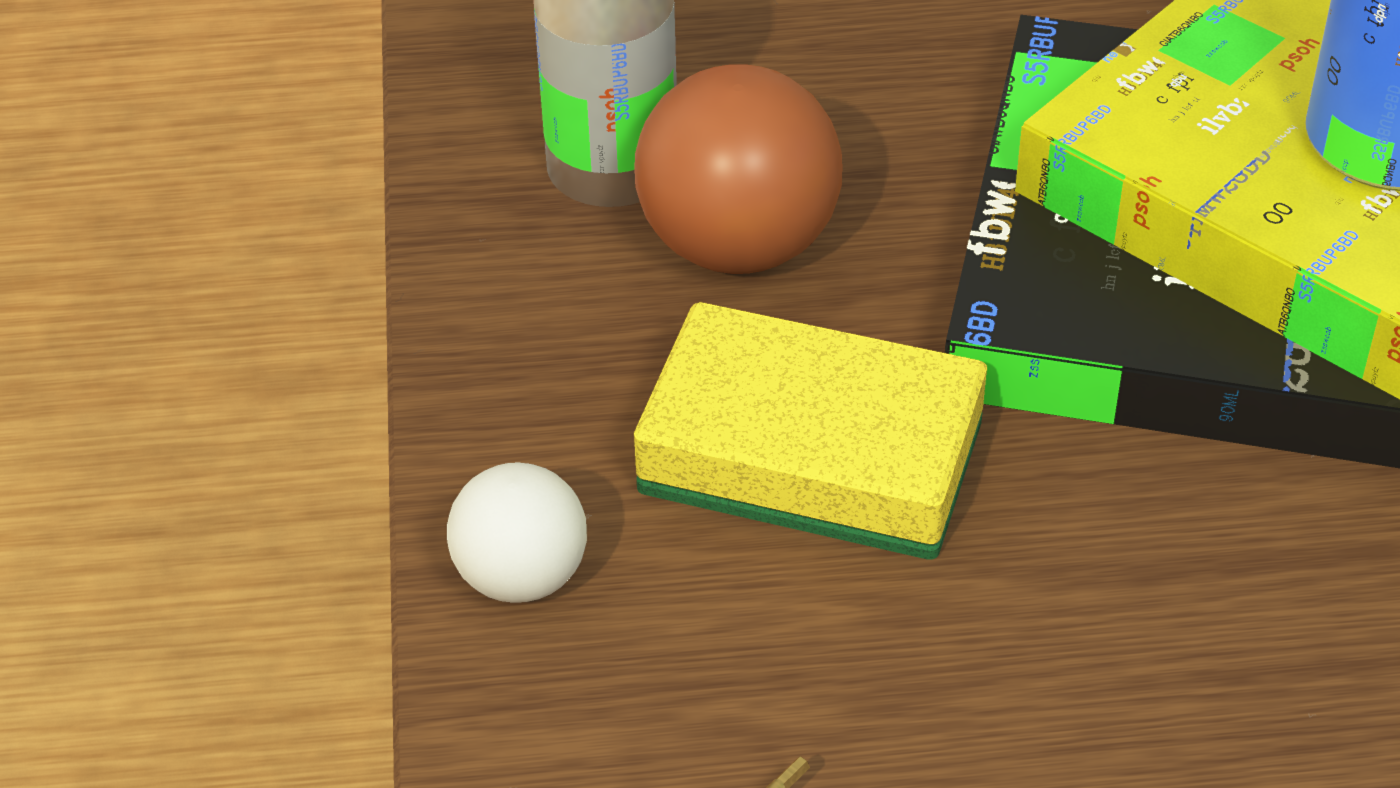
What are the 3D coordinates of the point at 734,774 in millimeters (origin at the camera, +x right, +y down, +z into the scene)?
(9, 103, 661)

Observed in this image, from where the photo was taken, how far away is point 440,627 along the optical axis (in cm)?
69.7

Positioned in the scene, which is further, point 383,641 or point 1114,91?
point 383,641

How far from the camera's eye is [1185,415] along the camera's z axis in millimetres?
738

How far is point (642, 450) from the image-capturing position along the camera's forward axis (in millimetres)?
715

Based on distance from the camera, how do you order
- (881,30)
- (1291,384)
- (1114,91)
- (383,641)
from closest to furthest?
(1291,384) → (1114,91) → (881,30) → (383,641)

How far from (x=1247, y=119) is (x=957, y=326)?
0.381 ft

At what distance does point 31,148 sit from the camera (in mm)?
2105

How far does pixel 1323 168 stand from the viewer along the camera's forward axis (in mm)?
749

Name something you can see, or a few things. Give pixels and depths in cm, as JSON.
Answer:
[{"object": "sponge", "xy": [811, 429], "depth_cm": 71.2}]

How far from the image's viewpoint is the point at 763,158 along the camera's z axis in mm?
749

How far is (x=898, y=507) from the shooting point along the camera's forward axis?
0.698 metres

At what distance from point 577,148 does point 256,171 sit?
1323mm

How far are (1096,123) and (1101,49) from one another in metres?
0.079

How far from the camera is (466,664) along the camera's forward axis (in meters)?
0.688

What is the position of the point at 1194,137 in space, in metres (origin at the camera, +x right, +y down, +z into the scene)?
(0.154, -0.080, 0.760)

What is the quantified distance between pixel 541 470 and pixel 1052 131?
0.657 feet

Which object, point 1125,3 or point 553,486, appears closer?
point 553,486
